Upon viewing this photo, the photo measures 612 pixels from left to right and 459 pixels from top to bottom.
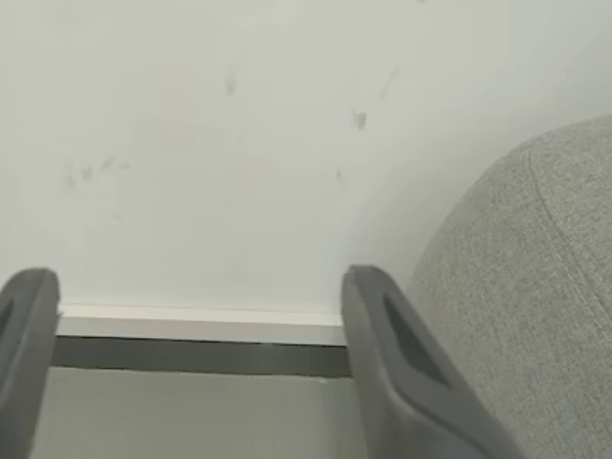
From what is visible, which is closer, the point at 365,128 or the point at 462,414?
the point at 462,414

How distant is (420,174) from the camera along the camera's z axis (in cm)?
52.9

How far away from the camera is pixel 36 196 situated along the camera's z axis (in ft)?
1.738

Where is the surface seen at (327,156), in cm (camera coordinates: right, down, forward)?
(1.2, -5.2, 51.8)

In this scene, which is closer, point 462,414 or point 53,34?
point 462,414

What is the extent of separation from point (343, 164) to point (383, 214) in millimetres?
53

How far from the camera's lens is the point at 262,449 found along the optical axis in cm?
58.5

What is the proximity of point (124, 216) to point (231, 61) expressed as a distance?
0.496ft

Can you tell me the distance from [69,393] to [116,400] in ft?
0.138

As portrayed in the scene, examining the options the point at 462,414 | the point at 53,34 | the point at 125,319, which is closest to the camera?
the point at 462,414

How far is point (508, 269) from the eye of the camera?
31.4cm

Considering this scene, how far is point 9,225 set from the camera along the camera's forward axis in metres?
0.544

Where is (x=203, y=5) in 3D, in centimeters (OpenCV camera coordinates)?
(-6.7, -14.2, 45.7)

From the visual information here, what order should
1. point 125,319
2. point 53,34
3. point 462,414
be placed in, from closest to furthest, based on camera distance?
point 462,414 < point 53,34 < point 125,319

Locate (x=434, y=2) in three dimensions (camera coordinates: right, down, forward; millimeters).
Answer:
(77, -140, 462)

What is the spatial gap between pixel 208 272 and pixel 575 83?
29.6cm

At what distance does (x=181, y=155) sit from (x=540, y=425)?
0.332 m

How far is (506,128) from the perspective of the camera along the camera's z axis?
51.1 centimetres

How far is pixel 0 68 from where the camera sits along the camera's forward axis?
474 mm

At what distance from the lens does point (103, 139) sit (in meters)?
0.505

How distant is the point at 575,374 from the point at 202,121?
1.054 feet

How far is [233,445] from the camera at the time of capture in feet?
1.921
